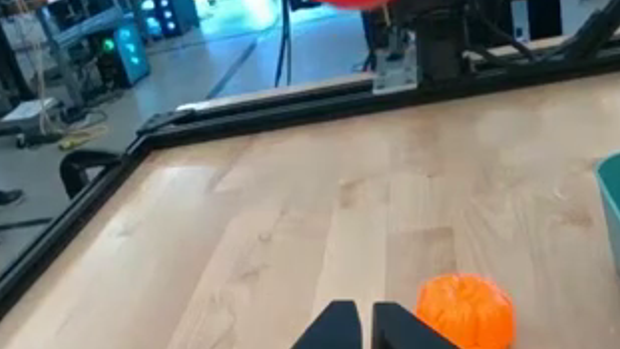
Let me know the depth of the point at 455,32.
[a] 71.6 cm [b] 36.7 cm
[a]
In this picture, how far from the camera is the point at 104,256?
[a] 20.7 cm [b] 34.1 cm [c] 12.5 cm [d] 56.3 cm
[d]
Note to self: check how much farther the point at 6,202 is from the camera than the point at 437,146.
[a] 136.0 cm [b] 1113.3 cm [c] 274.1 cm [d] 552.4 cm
[c]
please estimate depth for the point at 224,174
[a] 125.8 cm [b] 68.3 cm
[b]
